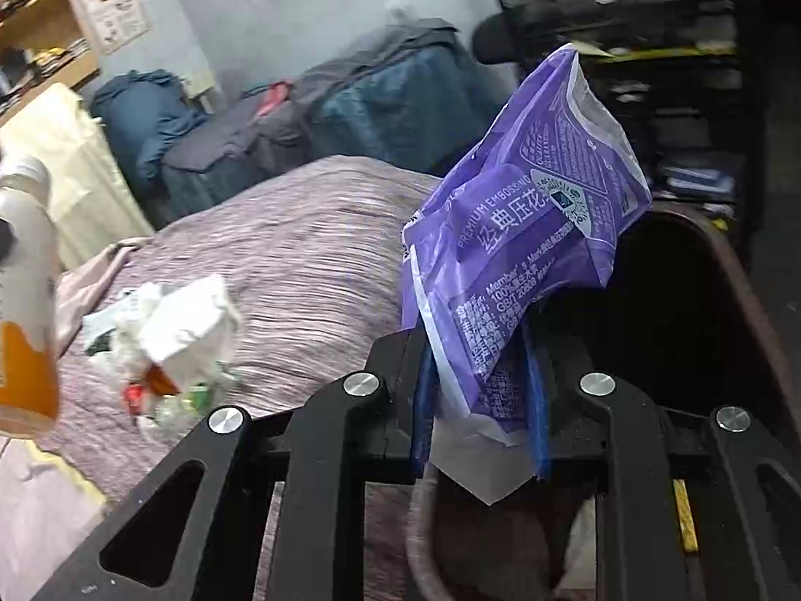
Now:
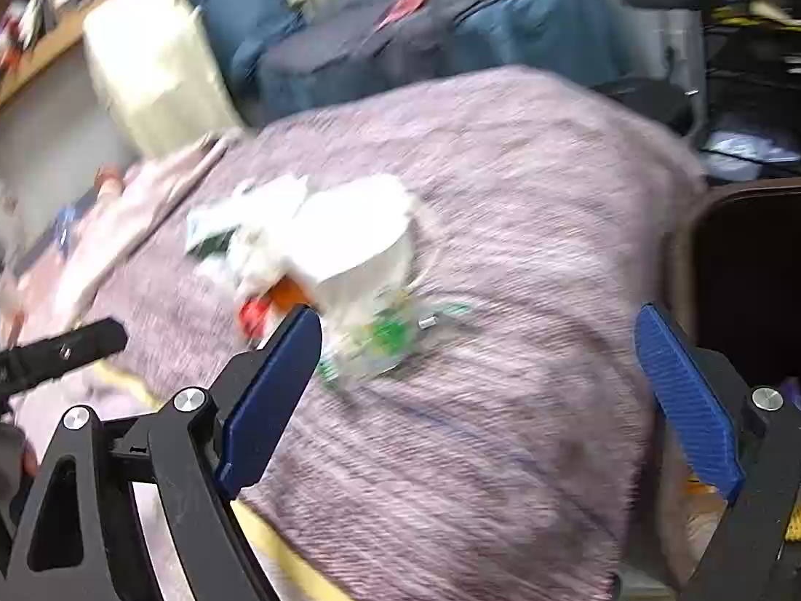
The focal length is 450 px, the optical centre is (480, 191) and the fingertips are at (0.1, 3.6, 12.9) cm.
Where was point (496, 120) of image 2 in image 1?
[299, 213]
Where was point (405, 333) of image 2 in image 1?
[210, 396]
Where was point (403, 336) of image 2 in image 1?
[208, 398]
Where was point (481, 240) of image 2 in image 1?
[269, 320]
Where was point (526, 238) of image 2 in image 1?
[298, 315]
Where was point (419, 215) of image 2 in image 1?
[231, 305]
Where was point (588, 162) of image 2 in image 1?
[357, 243]
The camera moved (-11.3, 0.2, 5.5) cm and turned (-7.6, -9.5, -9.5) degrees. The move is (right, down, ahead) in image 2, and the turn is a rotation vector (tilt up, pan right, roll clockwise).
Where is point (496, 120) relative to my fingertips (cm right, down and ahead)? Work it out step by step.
In image 1: (299, 213)
Lens distortion: too large to triangulate
Depth by eye: about 36.8 cm
Right of the camera = (x - centre x) * depth / focal length = (496 - 480) * 36.8 / 450 = 1.3 cm
Down from the camera = (y - centre y) * depth / focal length = (120 - 191) * 36.8 / 450 = -5.8 cm
Offset = (right, down, depth) - fingertips = (1.3, -5.8, 36.8) - (0.1, 3.6, 12.9) = (1.2, -9.4, 23.9) cm
Between the fingers? no
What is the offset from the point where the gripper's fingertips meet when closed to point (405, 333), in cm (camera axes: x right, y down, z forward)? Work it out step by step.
In image 1: (210, 396)
Lens distortion: too large to triangulate
Depth by eye: about 20.6 cm
Right of the camera: about -3.6 cm
Down from the camera: about 6.8 cm
Offset = (right, down, depth) - fingertips = (-3.6, 6.8, 20.6) - (0.1, 3.6, 12.9) = (-3.7, 3.2, 7.7) cm
Between the fingers? no
